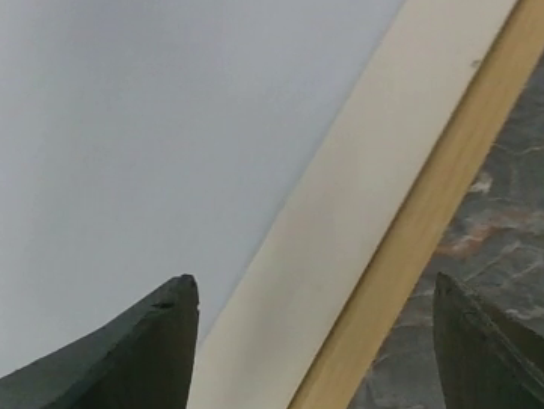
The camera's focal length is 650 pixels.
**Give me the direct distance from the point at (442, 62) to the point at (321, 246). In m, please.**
0.086 meters.

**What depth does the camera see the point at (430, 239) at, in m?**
0.234 meters.

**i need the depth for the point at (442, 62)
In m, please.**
0.251 meters.

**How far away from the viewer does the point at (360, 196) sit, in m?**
0.243 meters.

